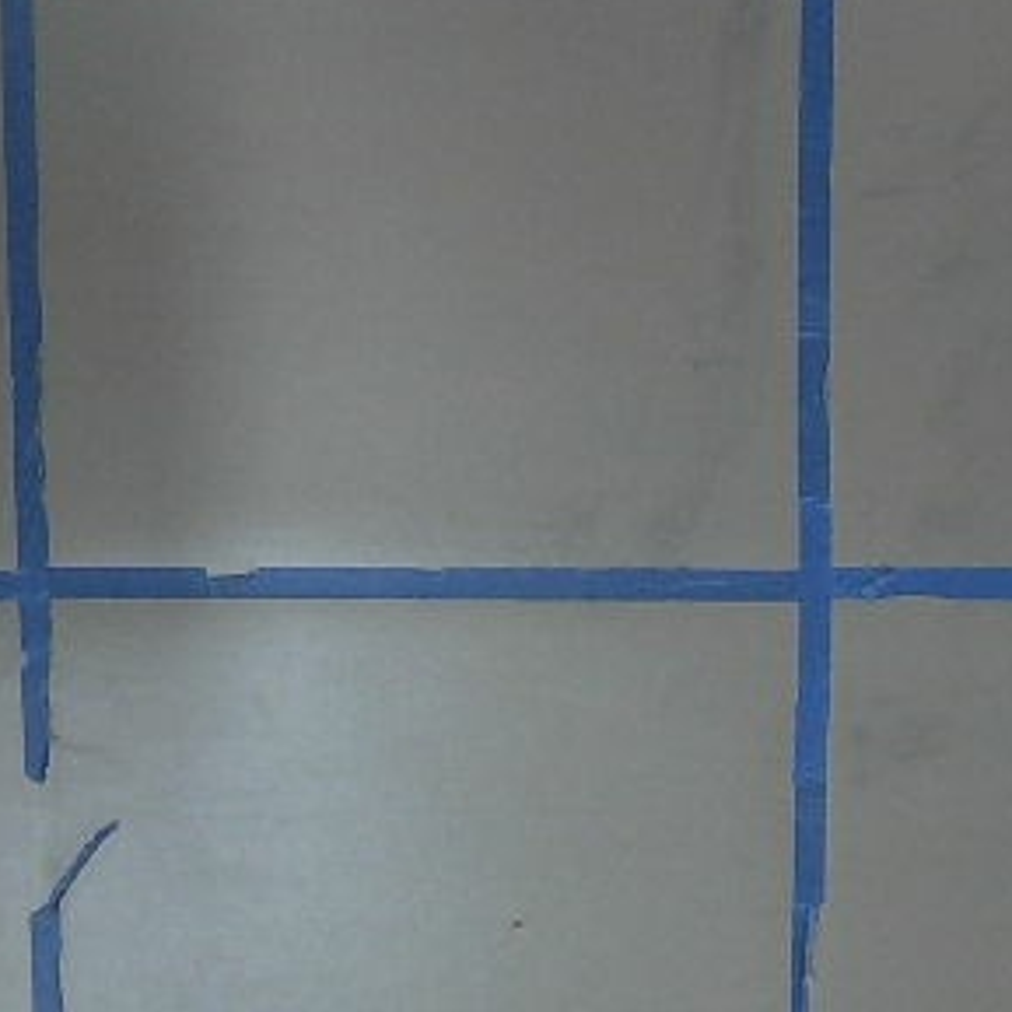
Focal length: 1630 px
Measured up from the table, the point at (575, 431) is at 0 in.
